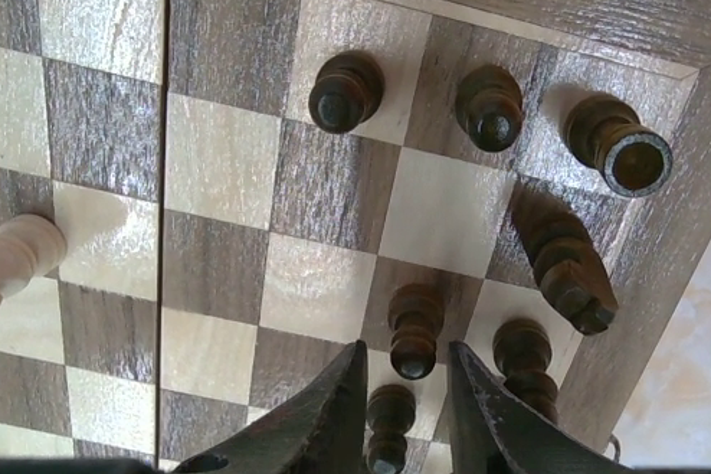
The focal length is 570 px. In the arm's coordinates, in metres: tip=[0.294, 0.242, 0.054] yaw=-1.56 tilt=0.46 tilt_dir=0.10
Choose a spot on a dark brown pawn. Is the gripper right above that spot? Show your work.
Dark brown pawn: pixel (416, 304)
Going straight down, the gripper lands at: (407, 356)
Offset right in the picture ≈ 0.002 m
Offset up in the picture ≈ 0.011 m
Picture right, in the arm's axes = (cos(yaw), sin(yaw)) = (cos(-1.56), sin(-1.56)) = (0.011, -1.000)
Picture up, in the arm's axes = (-sin(yaw), cos(yaw)) = (1.000, 0.011)
Move = offset right · picture right + offset up · picture up = 0.002 · (0.011, -1.000) + 0.011 · (1.000, 0.011) = (0.011, -0.002) m
Target = tip + move = (0.294, 0.242) + (0.011, -0.002) = (0.305, 0.240) m
Length of the move = √(0.011² + (-0.002)²) = 0.011 m
Lined up (within 0.02 m)? 0.011 < 0.02, so yes
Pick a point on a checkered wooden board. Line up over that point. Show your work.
Checkered wooden board: pixel (282, 231)
Going straight down, the gripper lands at: (407, 356)
Offset right in the picture ≈ -0.034 m
Offset up in the picture ≈ 0.030 m
Picture right, in the arm's axes = (cos(yaw), sin(yaw)) = (cos(-1.56), sin(-1.56)) = (0.011, -1.000)
Picture up, in the arm's axes = (-sin(yaw), cos(yaw)) = (1.000, 0.011)
Move = offset right · picture right + offset up · picture up = -0.034 · (0.011, -1.000) + 0.030 · (1.000, 0.011) = (0.030, 0.034) m
Target = tip + move = (0.294, 0.242) + (0.030, 0.034) = (0.324, 0.276) m
Length of the move = √(0.030² + 0.034²) = 0.045 m
Lined up already (within 0.02 m)? 0.045 ≥ 0.02, so no
